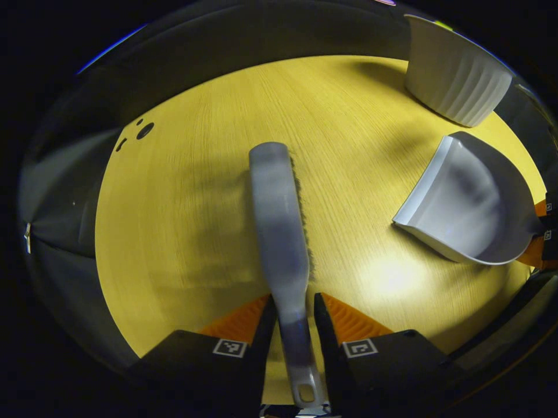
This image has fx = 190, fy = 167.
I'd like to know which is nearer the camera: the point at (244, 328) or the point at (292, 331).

the point at (244, 328)

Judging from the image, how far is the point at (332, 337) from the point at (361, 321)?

25 mm

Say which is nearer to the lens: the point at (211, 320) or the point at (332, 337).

the point at (332, 337)

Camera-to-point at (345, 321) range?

86 mm

